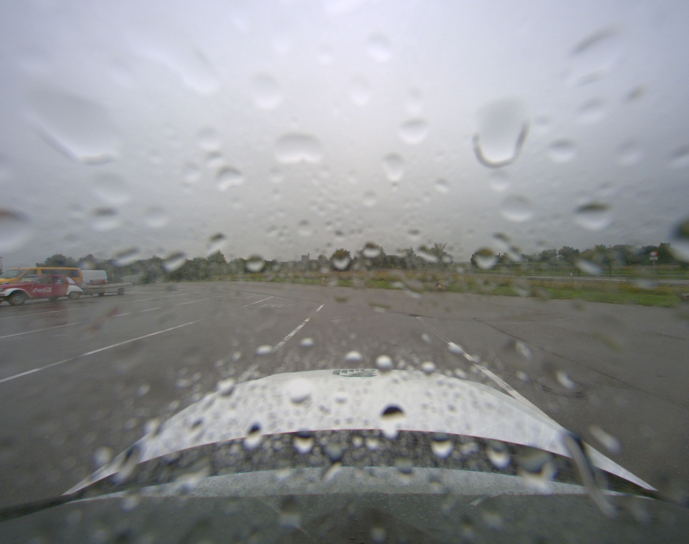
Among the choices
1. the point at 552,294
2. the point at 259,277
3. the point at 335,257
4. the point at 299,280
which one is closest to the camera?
the point at 552,294

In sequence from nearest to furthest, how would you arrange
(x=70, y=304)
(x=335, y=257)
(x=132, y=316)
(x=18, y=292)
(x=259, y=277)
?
(x=132, y=316) → (x=18, y=292) → (x=70, y=304) → (x=259, y=277) → (x=335, y=257)

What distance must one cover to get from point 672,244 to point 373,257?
303 feet

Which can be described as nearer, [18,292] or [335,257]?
[18,292]

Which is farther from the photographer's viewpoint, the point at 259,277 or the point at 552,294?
the point at 259,277

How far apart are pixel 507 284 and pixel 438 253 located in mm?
51864

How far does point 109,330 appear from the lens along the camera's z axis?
7.40 m

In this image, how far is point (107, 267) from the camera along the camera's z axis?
4597 cm

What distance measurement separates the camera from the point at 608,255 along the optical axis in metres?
71.2

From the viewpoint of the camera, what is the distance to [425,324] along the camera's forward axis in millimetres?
7310

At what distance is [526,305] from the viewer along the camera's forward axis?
9.36 m

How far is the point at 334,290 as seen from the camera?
18.3 meters

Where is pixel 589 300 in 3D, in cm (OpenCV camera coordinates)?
(937, 107, 983)

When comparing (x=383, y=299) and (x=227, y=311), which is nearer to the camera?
(x=227, y=311)

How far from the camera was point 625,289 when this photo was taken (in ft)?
36.3

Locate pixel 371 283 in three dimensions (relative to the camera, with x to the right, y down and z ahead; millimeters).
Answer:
(2135, 930, 20609)

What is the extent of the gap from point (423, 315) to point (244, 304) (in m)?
8.10

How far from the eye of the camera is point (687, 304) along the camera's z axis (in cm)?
751

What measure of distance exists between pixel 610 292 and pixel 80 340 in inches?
714

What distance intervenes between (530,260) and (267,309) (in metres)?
43.5

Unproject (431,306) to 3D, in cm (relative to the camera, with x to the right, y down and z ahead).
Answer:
(347, 133, 1038)

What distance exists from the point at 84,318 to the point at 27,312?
27.3ft

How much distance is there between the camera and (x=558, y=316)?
7.44m
